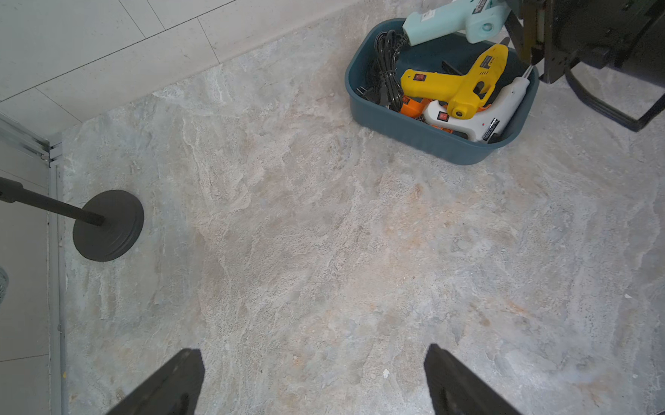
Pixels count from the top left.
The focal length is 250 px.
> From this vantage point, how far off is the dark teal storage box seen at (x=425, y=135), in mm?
Roughly 373 mm
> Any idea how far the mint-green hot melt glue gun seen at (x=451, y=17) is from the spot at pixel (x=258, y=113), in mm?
Roughly 312 mm
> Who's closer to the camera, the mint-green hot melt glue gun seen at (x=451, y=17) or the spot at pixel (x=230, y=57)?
The mint-green hot melt glue gun seen at (x=451, y=17)
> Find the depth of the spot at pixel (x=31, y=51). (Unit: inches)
Roughly 14.3 in
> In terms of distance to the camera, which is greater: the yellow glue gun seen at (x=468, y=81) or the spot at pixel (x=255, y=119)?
The spot at pixel (x=255, y=119)
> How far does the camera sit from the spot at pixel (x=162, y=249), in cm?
Roughly 36.6 cm
